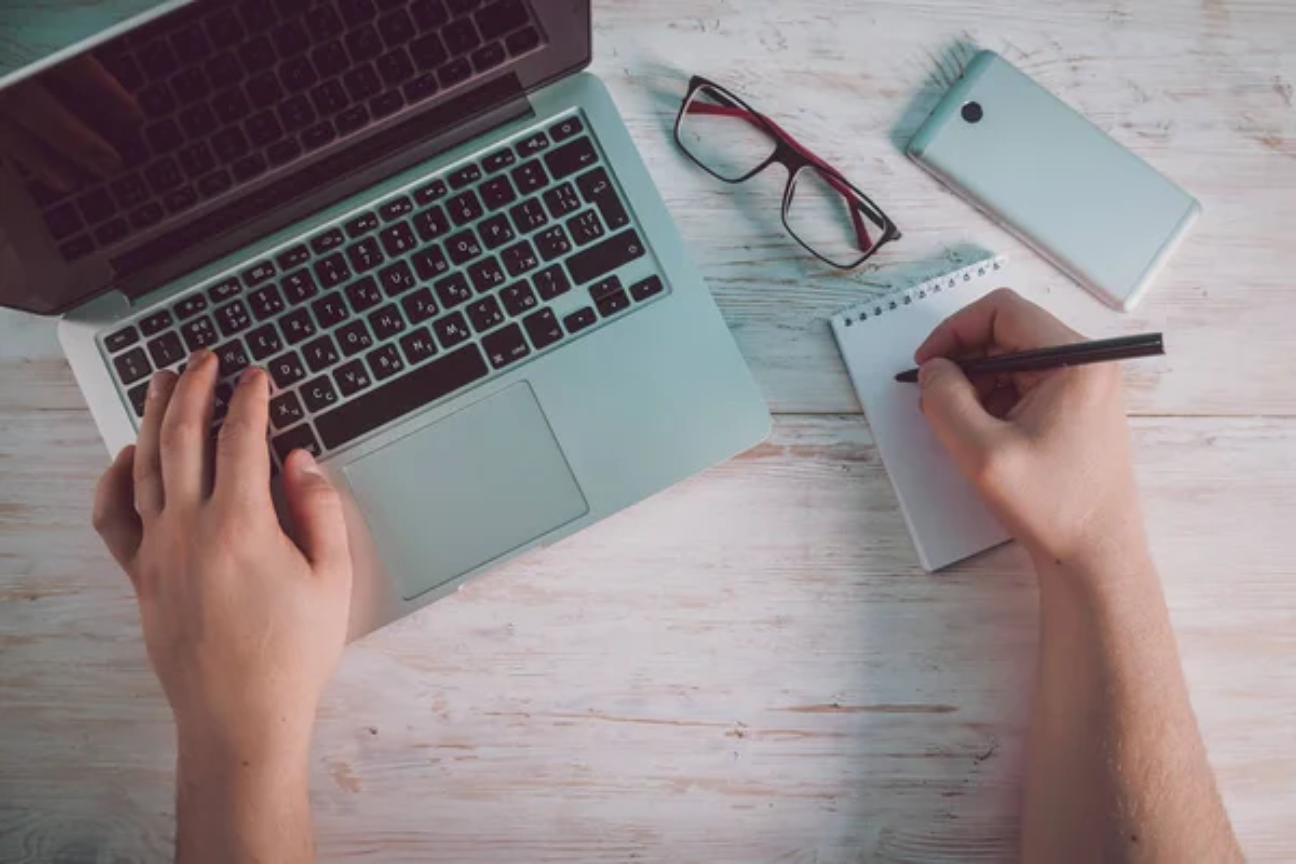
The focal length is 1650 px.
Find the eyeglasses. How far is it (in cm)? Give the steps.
Pixel: (808, 176)
Endpoints: (685, 100), (878, 249)
Apparent span = √((878 − 685)² + (249 − 100)²) = 244 px
Physical span ≈ 12.9 cm
Depth = focal length × physical span / apparent span = 1650 × 12.9 / 244 = 87.2 cm
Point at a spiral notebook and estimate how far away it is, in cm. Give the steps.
Pixel: (901, 417)
Endpoints: (899, 292), (942, 567)
Apparent span = √((942 − 899)² + (567 − 292)²) = 278 px
Physical span ≈ 14.6 cm
Depth = focal length × physical span / apparent span = 1650 × 14.6 / 278 = 86.7 cm
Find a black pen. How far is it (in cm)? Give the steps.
Pixel: (1059, 357)
Endpoints: (897, 376), (1163, 344)
Apparent span = √((1163 − 897)² + (376 − 344)²) = 268 px
Physical span ≈ 12.6 cm
Depth = focal length × physical span / apparent span = 1650 × 12.6 / 268 = 77.6 cm
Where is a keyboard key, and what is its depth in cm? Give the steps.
Pixel: (402, 396)
Endpoints: (320, 435), (482, 359)
Apparent span = √((482 − 320)² + (435 − 359)²) = 179 px
Physical span ≈ 8.9 cm
Depth = focal length × physical span / apparent span = 1650 × 8.9 / 179 = 82.0 cm
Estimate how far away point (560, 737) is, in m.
0.858
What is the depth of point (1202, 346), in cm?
88.6
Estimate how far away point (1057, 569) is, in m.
0.838
